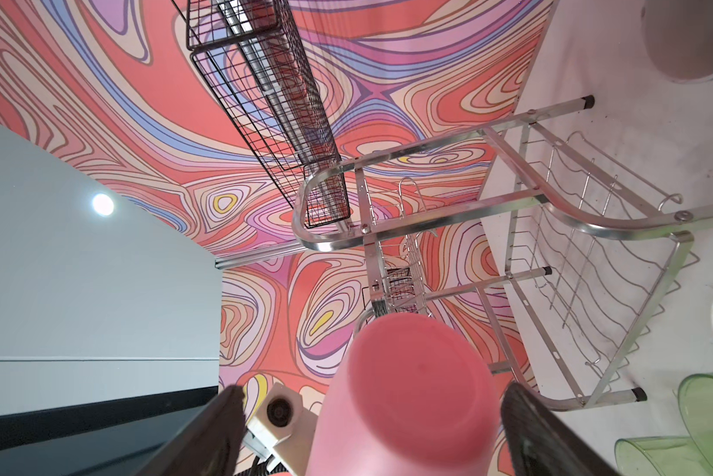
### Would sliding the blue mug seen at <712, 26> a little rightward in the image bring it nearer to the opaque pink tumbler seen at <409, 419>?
no

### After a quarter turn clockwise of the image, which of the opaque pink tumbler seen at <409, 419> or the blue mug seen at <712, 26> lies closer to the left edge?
the opaque pink tumbler

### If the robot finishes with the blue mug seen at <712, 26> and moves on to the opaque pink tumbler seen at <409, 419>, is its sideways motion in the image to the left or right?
left

